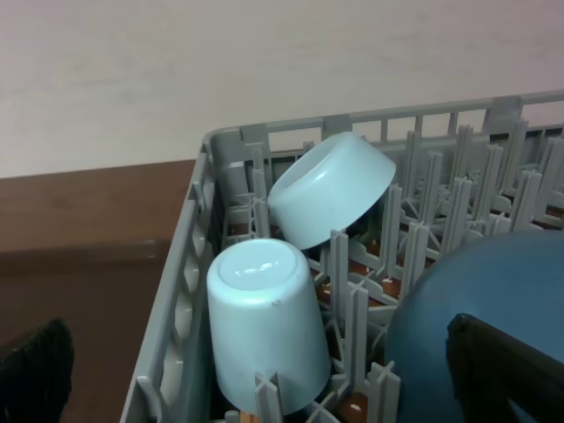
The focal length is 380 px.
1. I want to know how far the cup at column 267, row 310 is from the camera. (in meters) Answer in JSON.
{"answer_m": 0.193}
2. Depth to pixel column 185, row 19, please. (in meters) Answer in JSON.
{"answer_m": 0.511}
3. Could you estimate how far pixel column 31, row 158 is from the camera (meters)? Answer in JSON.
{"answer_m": 0.603}
